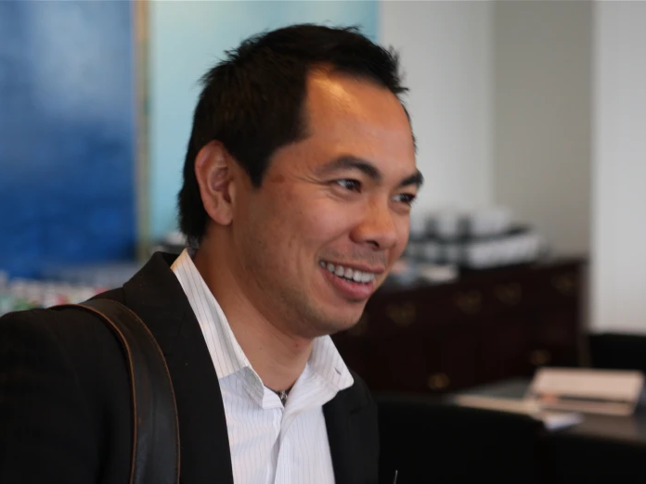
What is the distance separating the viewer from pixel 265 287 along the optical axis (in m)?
1.26

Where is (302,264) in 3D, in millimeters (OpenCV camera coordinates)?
(-28, 30, 1226)

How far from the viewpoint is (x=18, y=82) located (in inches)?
133

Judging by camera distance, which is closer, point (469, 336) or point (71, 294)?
point (71, 294)

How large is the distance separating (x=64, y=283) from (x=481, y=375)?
7.42ft

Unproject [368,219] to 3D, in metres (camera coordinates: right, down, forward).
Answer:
(0.06, -0.03, 1.23)

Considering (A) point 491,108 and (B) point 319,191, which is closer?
(B) point 319,191

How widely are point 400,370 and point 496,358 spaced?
85 centimetres

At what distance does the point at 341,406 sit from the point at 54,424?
57cm

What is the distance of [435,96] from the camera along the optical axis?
534 cm

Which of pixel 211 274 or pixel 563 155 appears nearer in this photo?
pixel 211 274

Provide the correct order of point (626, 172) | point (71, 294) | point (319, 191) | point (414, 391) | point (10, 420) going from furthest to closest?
point (626, 172) → point (414, 391) → point (71, 294) → point (319, 191) → point (10, 420)

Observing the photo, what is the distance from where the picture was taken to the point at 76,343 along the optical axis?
106cm

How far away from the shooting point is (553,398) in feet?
9.25

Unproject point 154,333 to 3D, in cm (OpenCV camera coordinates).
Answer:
(-21, 12, 118)

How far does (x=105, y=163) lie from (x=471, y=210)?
2136 millimetres

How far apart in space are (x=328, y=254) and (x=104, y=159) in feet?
8.72

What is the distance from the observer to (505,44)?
19.0ft

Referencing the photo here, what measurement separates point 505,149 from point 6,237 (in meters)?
3.43

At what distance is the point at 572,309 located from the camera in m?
5.28

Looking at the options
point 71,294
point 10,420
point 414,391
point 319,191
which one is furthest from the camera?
point 414,391

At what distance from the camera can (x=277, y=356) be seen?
131 centimetres

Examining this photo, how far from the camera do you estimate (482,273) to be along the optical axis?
4.63 metres
